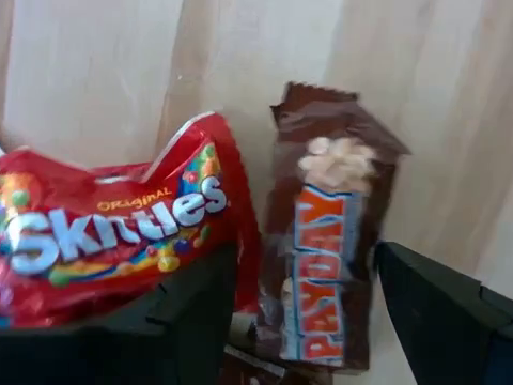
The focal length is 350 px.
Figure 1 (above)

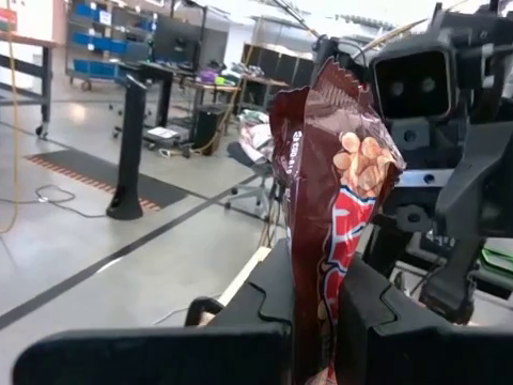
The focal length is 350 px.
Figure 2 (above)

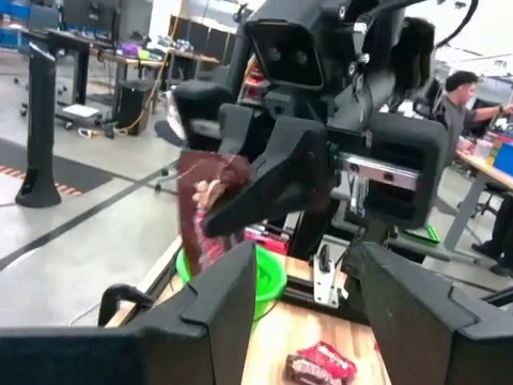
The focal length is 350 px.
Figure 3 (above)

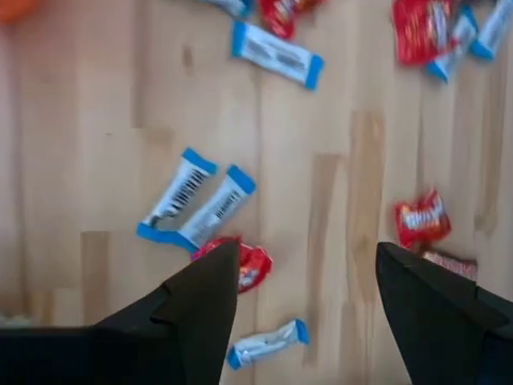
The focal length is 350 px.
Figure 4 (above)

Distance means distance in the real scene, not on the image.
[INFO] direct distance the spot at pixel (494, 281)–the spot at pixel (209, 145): 39.9 centimeters
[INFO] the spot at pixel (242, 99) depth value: 34.2 centimeters
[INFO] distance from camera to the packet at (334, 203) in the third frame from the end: 7.3 centimeters
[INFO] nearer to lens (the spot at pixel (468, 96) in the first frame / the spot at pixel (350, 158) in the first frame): the spot at pixel (350, 158) in the first frame
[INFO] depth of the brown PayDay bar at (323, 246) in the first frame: 9.5 centimeters
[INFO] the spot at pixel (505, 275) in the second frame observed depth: 89.5 centimeters
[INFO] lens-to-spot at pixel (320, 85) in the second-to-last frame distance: 20.9 centimeters
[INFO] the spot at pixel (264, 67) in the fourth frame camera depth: 34.3 centimeters
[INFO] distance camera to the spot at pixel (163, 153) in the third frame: 390.0 centimeters
